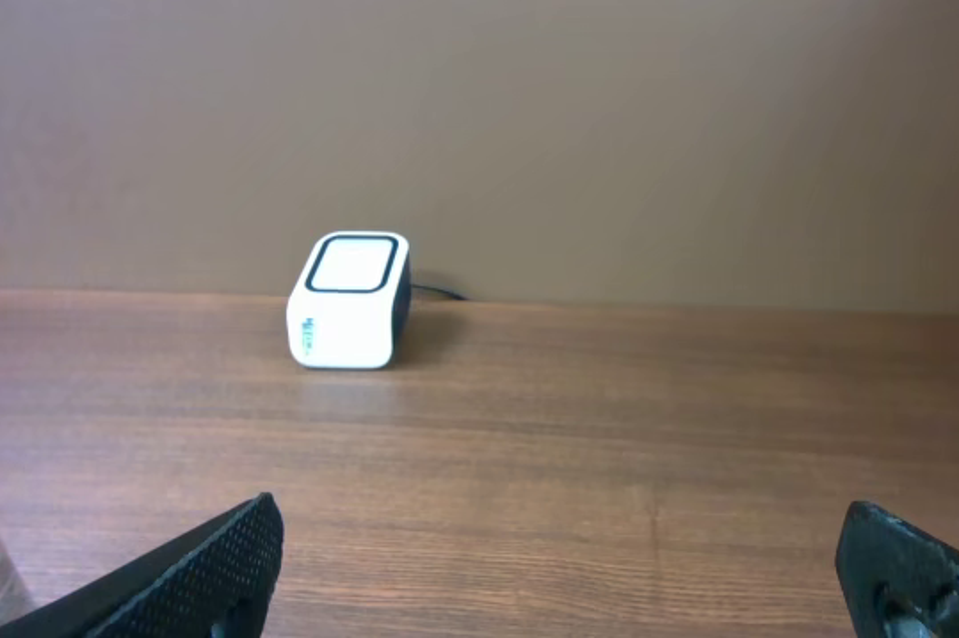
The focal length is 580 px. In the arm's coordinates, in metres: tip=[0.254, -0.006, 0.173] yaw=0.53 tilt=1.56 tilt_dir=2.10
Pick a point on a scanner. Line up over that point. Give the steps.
Scanner: at (349, 303)
Where the gripper would land: below the image
Offset right in the image ≈ -0.176 m
Offset up in the image ≈ 0.372 m
Image right, in the arm's axes = (cos(yaw), sin(yaw)) = (cos(0.53), sin(0.53)) = (0.863, 0.506)
Image up, in the arm's axes = (-sin(yaw), cos(yaw)) = (-0.506, 0.863)
Move = offset right × image right + offset up × image up = -0.176 × (0.863, 0.506) + 0.372 × (-0.506, 0.863) = (-0.340, 0.232) m
Target = tip + move = (0.254, -0.006) + (-0.340, 0.232) = (-0.086, 0.226) m
Distance to move = √((-0.340)² + 0.232²) = 0.412 m
Lined up before moving (within 0.02 m)? 0.412 ≥ 0.02, so no
